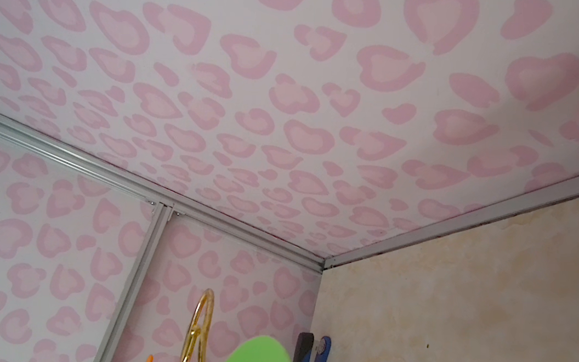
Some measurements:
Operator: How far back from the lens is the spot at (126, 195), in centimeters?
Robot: approximately 79.8 cm
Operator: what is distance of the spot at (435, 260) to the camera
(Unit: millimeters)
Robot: approximately 547 mm
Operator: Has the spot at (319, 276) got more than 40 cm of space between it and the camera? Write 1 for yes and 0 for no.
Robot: 1
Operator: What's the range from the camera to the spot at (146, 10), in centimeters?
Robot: approximately 41.5 cm
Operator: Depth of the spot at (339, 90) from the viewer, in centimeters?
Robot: approximately 42.9 cm
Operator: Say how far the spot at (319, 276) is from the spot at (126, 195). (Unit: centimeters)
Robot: approximately 49.6 cm
